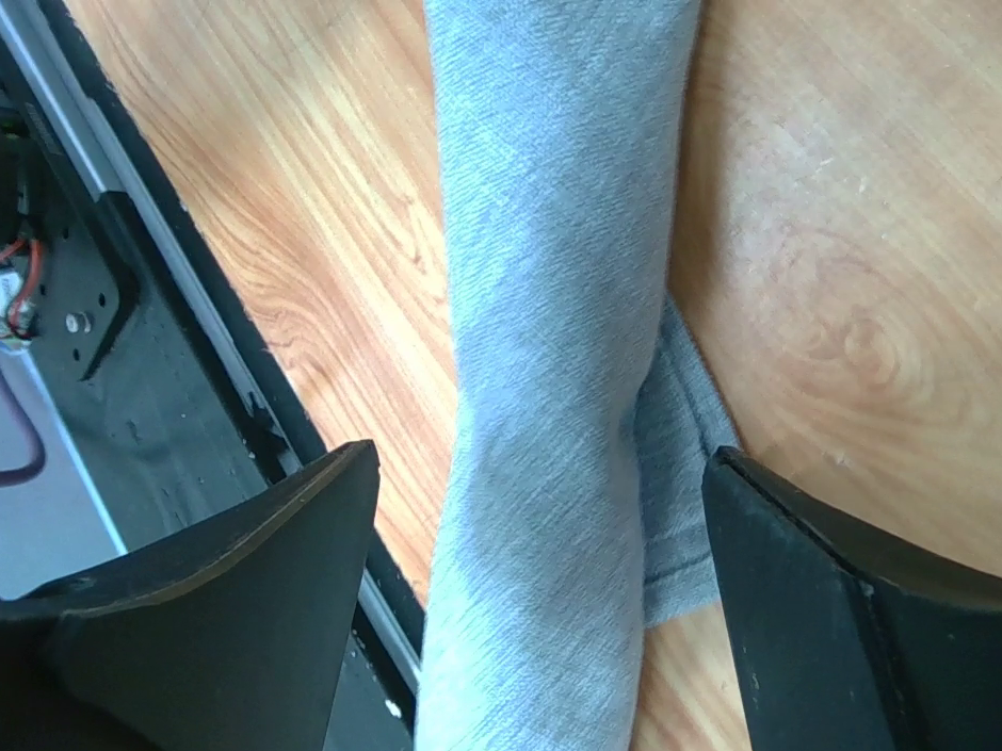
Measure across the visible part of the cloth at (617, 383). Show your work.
Actual span ≈ 6.2 cm
Opposite edges: (458, 381), (712, 385)
Span in the image = √((712 - 458)² + (385 - 381)²) = 254 px
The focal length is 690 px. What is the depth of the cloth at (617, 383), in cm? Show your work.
Depth = focal length · actual span / span in the image = 690 · 6.2 / 254 = 16.8 cm
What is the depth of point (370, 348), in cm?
23.3
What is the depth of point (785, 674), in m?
0.099
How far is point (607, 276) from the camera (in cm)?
15.1
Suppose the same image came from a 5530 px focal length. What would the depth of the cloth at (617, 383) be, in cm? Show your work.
Depth = focal length · actual span / span in the image = 5530 · 6.2 / 254 = 135.0 cm
